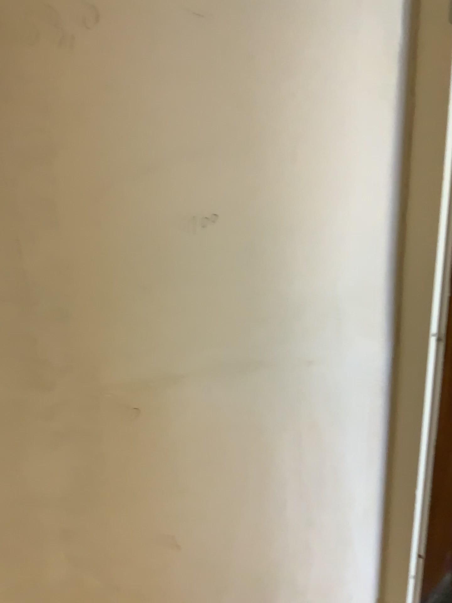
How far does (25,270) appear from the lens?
1.86 feet

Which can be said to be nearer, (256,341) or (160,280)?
(160,280)

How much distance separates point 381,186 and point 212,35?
0.94ft

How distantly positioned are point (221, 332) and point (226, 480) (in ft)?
0.75

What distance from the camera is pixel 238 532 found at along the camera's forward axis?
0.75 metres

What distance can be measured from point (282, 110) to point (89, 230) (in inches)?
10.7

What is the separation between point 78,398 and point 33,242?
201 mm

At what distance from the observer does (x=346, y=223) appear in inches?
26.3

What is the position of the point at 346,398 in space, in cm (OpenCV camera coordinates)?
(18, 15, 74)

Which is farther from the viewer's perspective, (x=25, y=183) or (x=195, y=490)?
(x=195, y=490)

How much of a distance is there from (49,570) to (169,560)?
0.17 meters

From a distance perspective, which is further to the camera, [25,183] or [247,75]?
[247,75]

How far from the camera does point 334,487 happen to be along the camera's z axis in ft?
2.56

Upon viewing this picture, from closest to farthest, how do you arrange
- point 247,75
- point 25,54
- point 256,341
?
point 25,54 → point 247,75 → point 256,341

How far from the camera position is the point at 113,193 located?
1.88 feet

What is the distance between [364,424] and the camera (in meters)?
0.76

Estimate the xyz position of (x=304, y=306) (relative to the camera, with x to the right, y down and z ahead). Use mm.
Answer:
(107, 15, 683)

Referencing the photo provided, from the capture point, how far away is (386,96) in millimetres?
636

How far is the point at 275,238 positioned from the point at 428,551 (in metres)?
0.63

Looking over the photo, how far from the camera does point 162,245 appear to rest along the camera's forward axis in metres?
0.60

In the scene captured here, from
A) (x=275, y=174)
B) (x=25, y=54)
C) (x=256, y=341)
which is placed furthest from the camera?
(x=256, y=341)

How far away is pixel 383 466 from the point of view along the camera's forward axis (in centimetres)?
80

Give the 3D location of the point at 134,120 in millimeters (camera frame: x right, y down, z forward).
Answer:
(-101, -195, 558)
